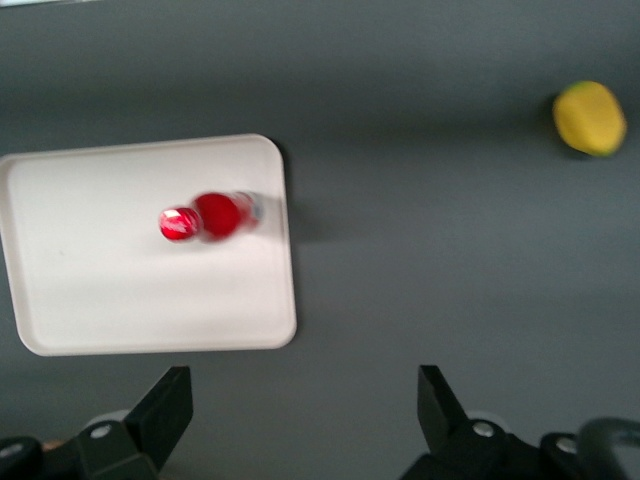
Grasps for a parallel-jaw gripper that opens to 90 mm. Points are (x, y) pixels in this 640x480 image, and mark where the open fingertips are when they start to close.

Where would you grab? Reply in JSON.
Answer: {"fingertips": [[549, 142], [591, 75]]}

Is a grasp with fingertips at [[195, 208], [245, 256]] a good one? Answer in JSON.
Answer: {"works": false, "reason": "finger_hits_object"}

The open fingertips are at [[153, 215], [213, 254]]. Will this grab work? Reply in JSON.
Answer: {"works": true}

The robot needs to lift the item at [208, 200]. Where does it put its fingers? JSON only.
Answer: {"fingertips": [[196, 190], [208, 248]]}

